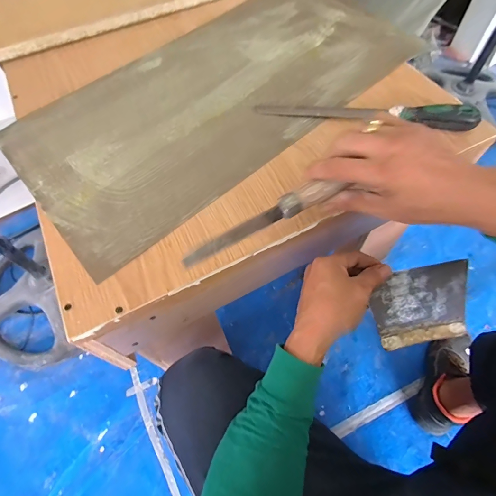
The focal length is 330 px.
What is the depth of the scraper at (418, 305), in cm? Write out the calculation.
Edges: (369, 307), (466, 286)
Physical size ≈ 13.1 cm
Size in pixels = sqrt((466 - 369)^2 + (307 - 286)^2) = 99 px
Distance from the camera = focal length * physical size / size in pixels = 330 * 13.1 / 99 = 43.7 cm
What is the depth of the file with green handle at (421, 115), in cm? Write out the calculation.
Edges: (259, 114), (481, 114)
Physical size ≈ 31.4 cm
Size in pixels = 481 - 259 = 222 px
Distance from the camera = focal length * physical size / size in pixels = 330 * 31.4 / 222 = 46.7 cm
